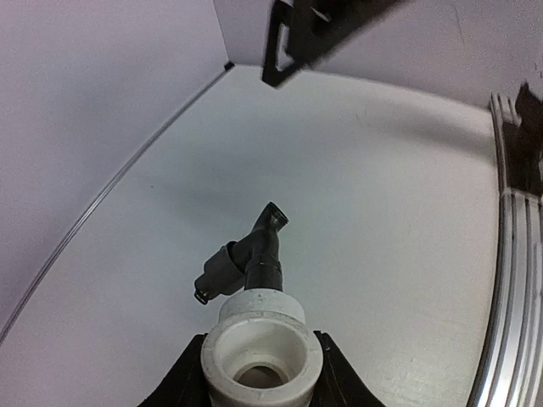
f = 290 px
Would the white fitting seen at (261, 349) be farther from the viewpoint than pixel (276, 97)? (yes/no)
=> No.
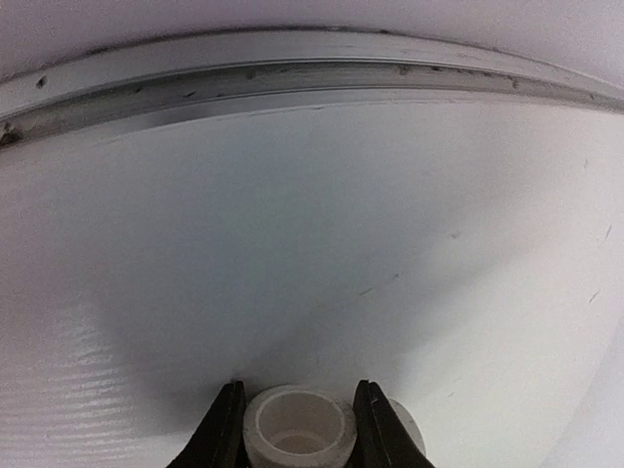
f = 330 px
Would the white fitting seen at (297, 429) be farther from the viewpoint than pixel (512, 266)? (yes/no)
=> No.
